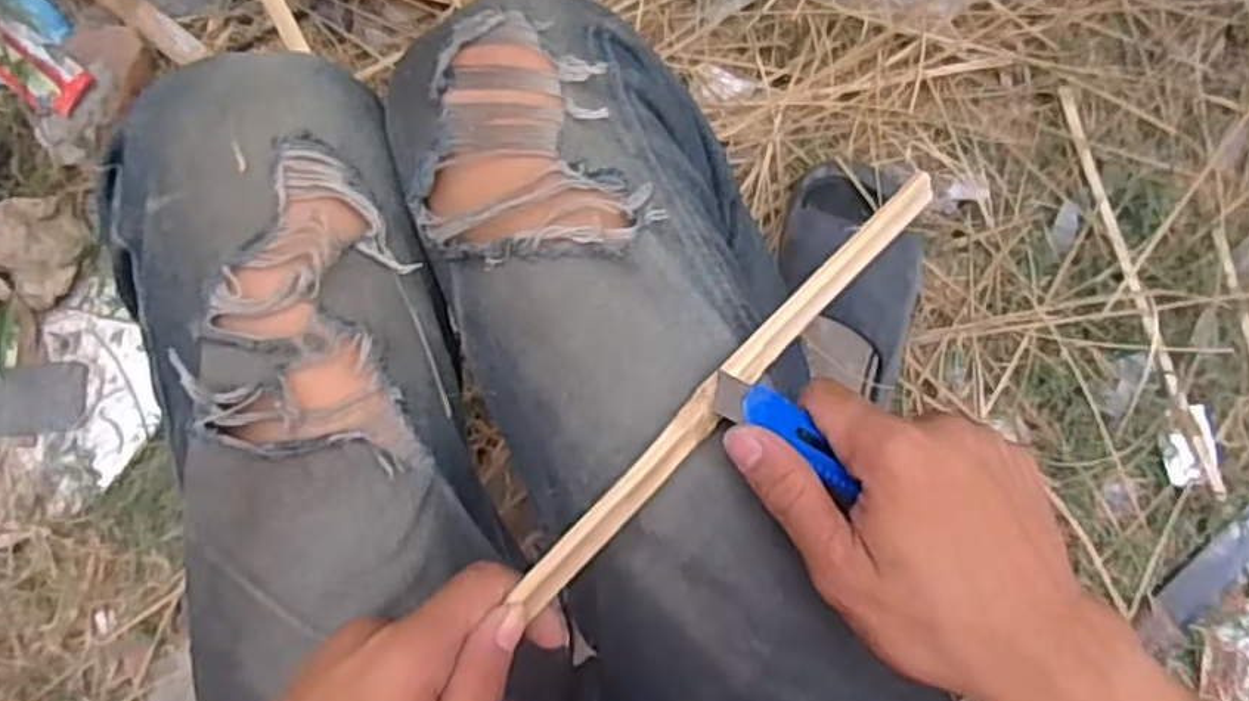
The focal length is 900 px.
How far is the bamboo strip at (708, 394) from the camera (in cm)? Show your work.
Edges: (929, 174), (513, 611)
Real span ~ 24.3 cm
Span in the image = sqrt((929 - 513)**2 + (611 - 174)**2) = 603 px
Depth = focal length * real span / span in the image = 900 * 24.3 / 603 = 36.3 cm
